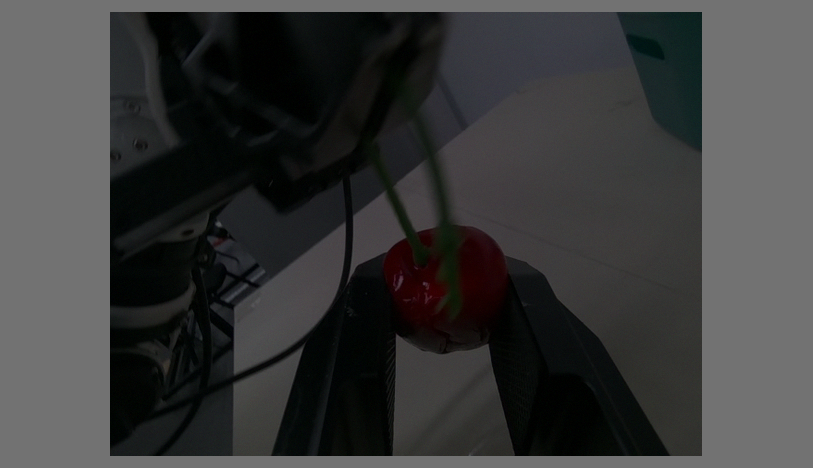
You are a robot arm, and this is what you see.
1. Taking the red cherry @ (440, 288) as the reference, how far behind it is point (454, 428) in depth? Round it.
It's 20 cm deeper.
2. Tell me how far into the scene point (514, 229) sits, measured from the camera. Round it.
It's about 43 cm away.
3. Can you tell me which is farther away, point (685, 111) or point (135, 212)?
I'd go with point (685, 111).
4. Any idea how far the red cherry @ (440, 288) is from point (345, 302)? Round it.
Around 2 cm.
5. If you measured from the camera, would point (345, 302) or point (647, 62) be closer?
Closer: point (345, 302)
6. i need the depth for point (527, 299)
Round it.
The depth is 7 cm.
